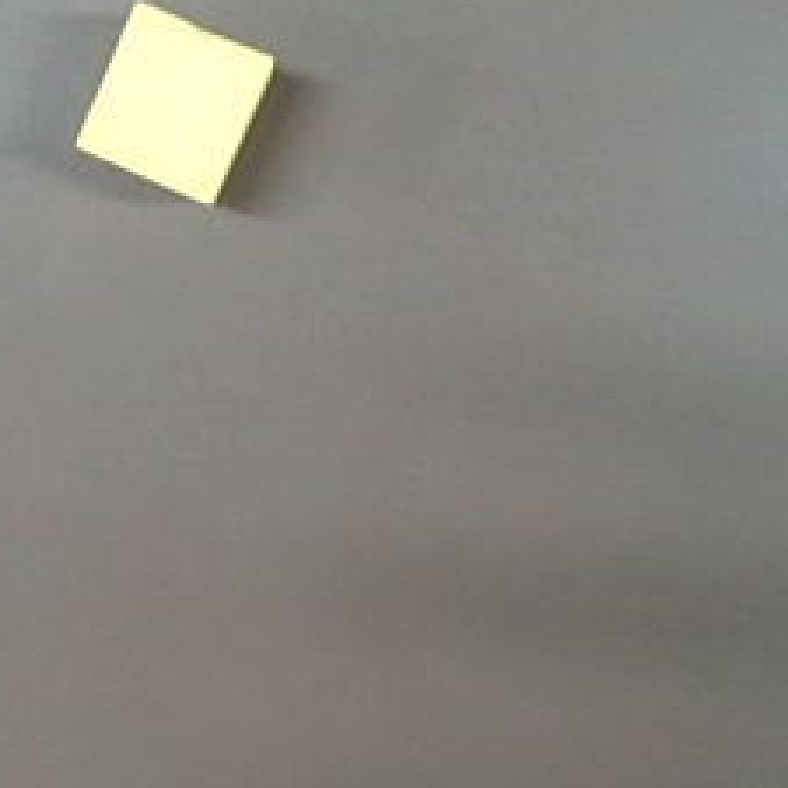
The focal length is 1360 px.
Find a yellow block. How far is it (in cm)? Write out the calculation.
Location: (180, 92)
Endpoints: (143, 178), (205, 33)
Span in pixels = sqrt((205 - 143)^2 + (178 - 33)^2) = 158 px
Real span: about 6.1 cm
Distance from the camera = focal length * real span / span in pixels = 1360 * 6.1 / 158 = 52.5 cm
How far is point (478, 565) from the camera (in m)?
0.625
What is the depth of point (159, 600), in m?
0.629
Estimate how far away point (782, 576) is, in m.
0.625
